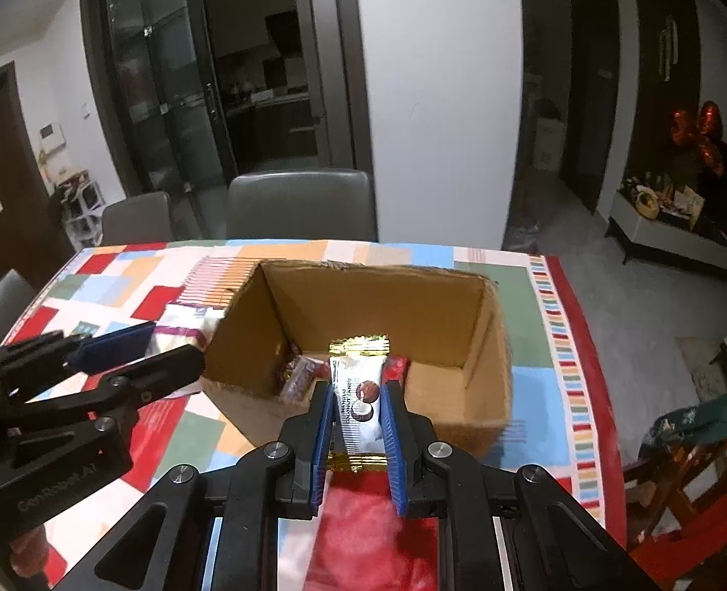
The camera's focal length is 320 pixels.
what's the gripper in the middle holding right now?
a small white packet with gold ends

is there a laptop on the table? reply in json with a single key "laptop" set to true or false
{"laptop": false}

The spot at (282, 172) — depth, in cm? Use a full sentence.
The spot at (282, 172) appears at a camera distance of 65.8 cm.

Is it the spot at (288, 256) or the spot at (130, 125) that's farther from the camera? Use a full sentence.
Between the spot at (288, 256) and the spot at (130, 125), the greater distance from the camera belongs to the spot at (130, 125).

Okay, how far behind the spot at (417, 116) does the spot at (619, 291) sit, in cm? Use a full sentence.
Subtracting the depth of the spot at (417, 116) from that of the spot at (619, 291) gives 35.8 cm.

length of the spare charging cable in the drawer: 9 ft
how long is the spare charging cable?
9 ft

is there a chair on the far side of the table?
yes, there is

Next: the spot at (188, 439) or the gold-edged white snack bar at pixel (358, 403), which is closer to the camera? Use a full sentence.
Of the gold-edged white snack bar at pixel (358, 403) and the spot at (188, 439), the one nearer the lens is the gold-edged white snack bar at pixel (358, 403).

